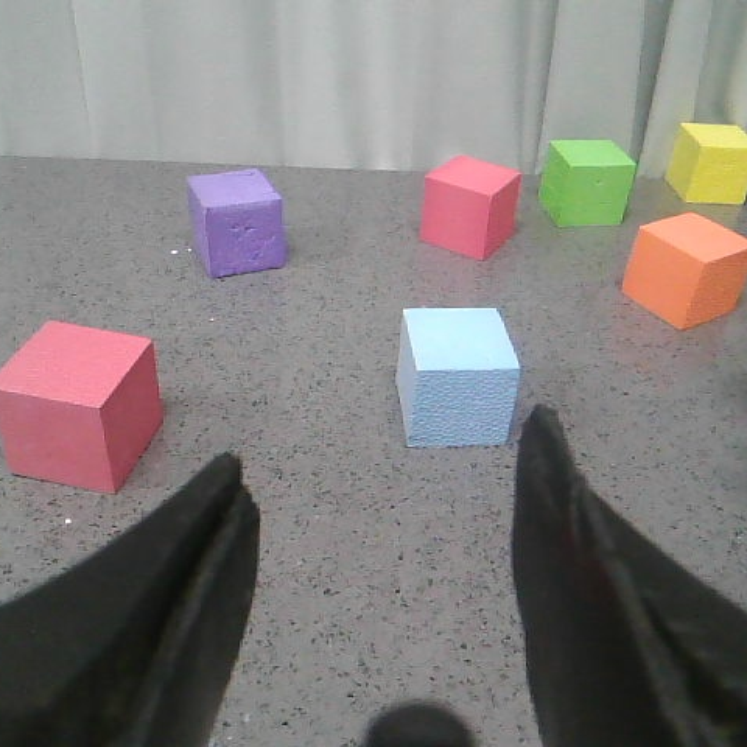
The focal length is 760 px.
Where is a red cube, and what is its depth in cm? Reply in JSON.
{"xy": [77, 400], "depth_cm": 36.8}
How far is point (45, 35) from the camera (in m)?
0.675
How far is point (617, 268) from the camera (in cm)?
63.0
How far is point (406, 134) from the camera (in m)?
0.750
